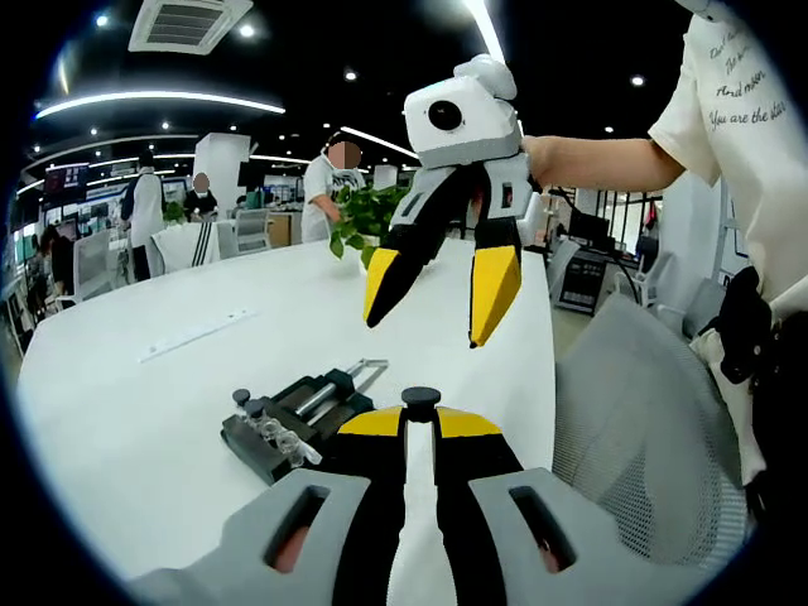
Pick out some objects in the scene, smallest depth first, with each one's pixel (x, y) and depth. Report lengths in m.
1. clear plastic tube: [288, 442], 0.181 m
2. clear plastic tube: [270, 428], 0.189 m
3. green potted plant: [366, 212], 0.750 m
4. gray mesh chair: [250, 225], 2.431 m

